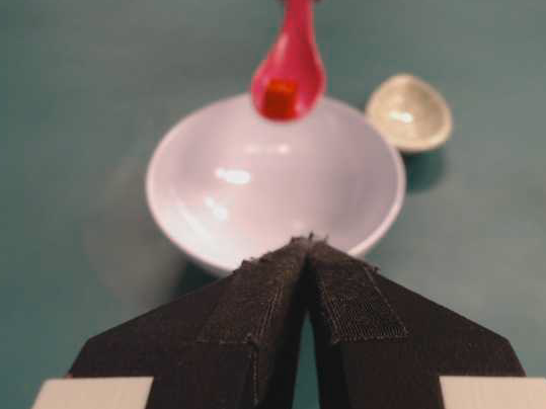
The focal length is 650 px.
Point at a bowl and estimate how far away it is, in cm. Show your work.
Pixel: (210, 223)
Edges: (146, 194), (401, 161)
Apparent span = √((401 − 146)² + (194 − 161)²) = 257 px
Actual span ≈ 14.6 cm
Distance = focal length × actual span / apparent span = 650 × 14.6 / 257 = 36.9 cm
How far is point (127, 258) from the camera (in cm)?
37.8
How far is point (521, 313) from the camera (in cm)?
35.8
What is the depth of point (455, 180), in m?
0.424
